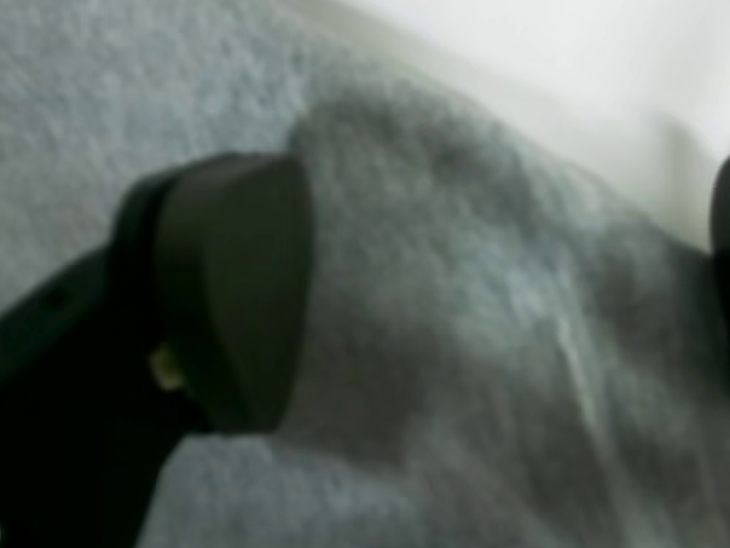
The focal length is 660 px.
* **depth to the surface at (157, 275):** 8.1 cm
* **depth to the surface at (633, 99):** 12.1 cm
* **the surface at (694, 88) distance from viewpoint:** 11.7 cm
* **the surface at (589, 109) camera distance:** 12.4 cm
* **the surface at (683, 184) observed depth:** 11.7 cm
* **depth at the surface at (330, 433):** 11.6 cm
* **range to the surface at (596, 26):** 12.3 cm
